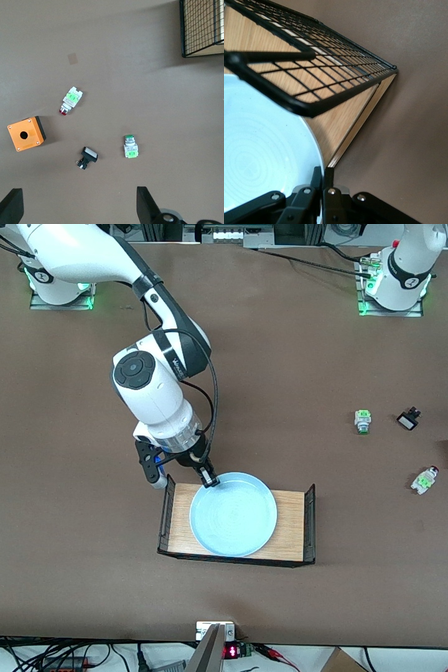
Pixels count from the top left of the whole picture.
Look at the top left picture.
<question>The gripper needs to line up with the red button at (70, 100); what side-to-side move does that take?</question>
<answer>left: 5 cm</answer>
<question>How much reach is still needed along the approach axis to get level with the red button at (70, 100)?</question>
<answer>about 38 cm</answer>
